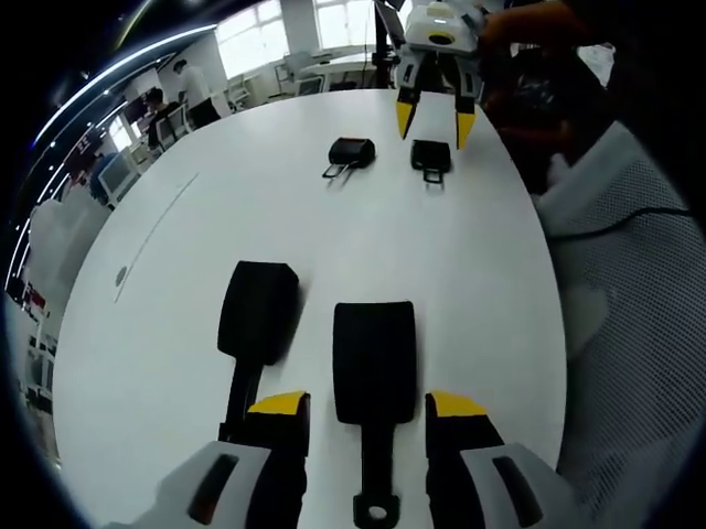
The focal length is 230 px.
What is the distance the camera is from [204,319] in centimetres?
18.0

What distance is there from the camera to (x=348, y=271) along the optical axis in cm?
19.0

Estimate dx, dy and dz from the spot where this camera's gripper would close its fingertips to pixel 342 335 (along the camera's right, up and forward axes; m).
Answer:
(-0.016, 0.027, 0.017)

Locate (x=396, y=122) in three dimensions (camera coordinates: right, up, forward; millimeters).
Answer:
(55, 274, 333)

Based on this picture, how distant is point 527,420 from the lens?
0.378ft

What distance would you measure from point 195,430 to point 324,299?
0.17m

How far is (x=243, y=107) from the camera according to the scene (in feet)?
8.60

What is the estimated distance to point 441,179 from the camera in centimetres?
23.9

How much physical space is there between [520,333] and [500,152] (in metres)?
0.28

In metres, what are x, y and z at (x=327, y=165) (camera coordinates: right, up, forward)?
(-0.048, 0.150, 0.274)

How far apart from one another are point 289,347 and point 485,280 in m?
0.16

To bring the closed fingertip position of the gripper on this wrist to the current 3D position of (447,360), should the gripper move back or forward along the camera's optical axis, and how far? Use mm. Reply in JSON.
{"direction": "forward", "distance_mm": 32}

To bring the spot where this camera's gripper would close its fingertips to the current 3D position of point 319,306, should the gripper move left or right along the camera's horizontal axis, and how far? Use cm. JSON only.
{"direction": "left", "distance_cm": 3.8}

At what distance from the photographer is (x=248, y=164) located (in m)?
0.31

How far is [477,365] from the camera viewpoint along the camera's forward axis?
14.2 cm

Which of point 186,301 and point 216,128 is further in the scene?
point 216,128

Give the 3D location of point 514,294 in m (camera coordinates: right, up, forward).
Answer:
(0.124, -0.011, 0.164)

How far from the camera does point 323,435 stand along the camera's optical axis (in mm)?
129

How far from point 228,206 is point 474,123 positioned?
441mm

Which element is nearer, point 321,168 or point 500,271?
point 500,271

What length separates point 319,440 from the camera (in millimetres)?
128

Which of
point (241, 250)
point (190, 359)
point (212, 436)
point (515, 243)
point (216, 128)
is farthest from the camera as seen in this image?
point (216, 128)

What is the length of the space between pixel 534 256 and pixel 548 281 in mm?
29

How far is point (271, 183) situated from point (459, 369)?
293mm

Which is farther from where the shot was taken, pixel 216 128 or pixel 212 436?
pixel 216 128

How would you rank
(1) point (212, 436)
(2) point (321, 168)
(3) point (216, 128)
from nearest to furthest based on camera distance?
(1) point (212, 436), (2) point (321, 168), (3) point (216, 128)

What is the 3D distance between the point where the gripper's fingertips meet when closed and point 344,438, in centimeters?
4.8
